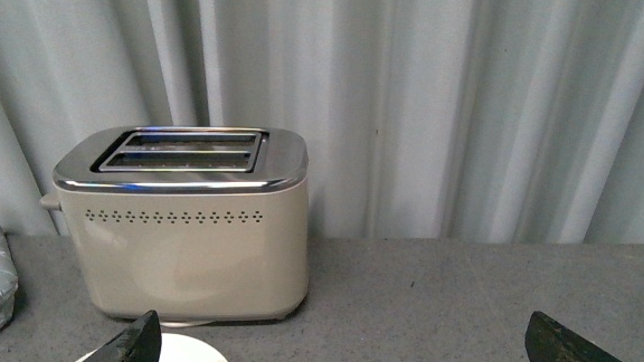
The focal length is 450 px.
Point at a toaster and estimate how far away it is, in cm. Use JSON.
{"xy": [187, 217], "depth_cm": 42.1}
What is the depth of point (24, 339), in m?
0.489
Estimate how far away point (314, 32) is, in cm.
54.2
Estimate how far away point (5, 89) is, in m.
0.587
